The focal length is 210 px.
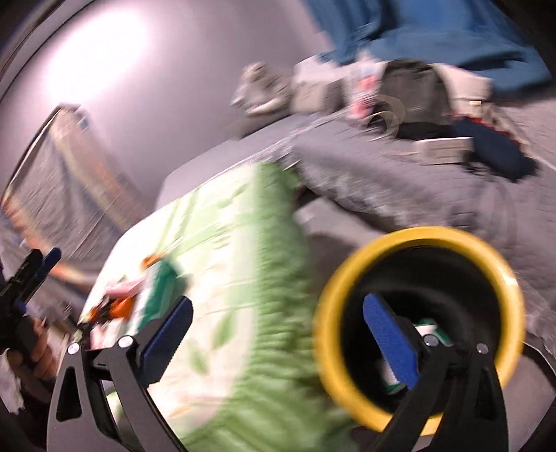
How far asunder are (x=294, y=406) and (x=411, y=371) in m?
0.18

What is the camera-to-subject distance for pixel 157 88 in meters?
1.37

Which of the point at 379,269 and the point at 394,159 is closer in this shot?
the point at 379,269

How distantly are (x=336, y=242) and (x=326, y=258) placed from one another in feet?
0.35

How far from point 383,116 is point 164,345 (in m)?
1.01

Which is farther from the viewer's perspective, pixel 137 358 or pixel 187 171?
pixel 187 171

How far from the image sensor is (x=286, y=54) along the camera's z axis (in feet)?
5.42

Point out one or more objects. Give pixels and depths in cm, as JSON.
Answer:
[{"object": "can", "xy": [160, 289], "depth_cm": 30.0}, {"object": "bin", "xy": [417, 236], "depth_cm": 26.0}]

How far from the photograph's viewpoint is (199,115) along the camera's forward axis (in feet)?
5.53

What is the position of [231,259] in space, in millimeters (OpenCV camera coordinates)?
(-75, 37, 340)

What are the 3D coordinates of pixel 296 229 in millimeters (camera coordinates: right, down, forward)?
(40, -16, 480)

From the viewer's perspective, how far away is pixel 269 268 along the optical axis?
1.052ft

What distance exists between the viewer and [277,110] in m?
1.67

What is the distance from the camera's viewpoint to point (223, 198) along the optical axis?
523 mm

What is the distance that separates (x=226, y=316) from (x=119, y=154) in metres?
2.12

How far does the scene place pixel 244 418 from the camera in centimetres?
15.7

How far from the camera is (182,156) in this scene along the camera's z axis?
5.978ft

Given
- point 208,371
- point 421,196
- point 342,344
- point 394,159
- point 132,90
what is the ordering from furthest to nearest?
point 132,90
point 394,159
point 421,196
point 342,344
point 208,371
